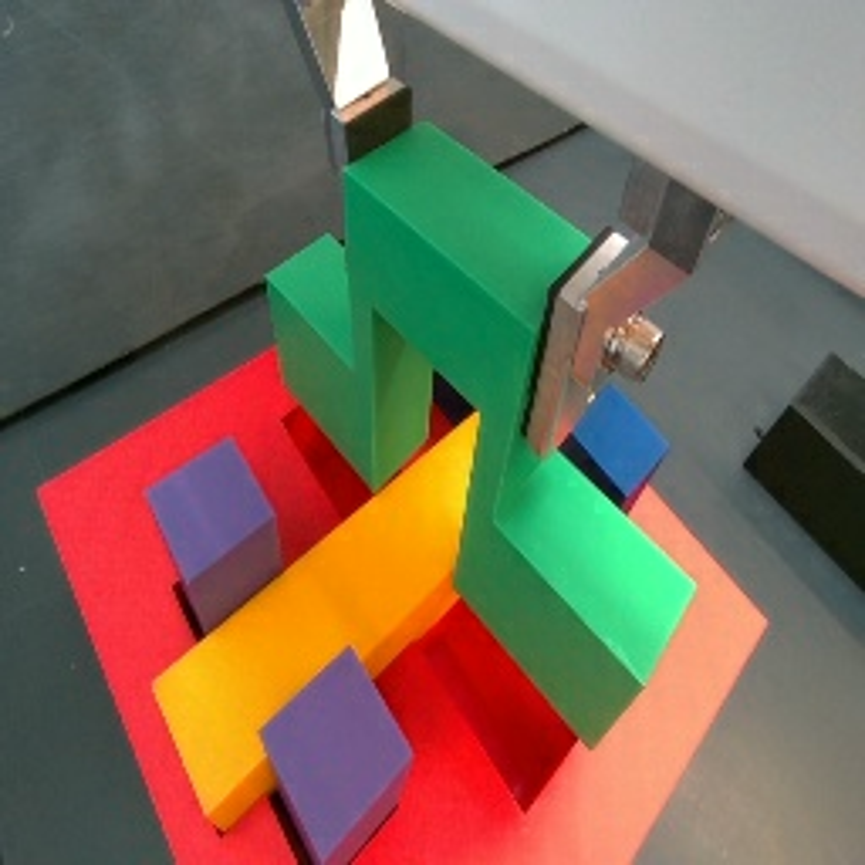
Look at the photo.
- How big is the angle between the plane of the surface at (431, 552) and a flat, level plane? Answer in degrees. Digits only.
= 1
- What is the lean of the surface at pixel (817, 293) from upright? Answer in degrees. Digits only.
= 90
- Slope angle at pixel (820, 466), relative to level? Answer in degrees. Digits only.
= 89
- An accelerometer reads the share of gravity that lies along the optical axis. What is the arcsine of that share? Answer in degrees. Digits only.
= 51
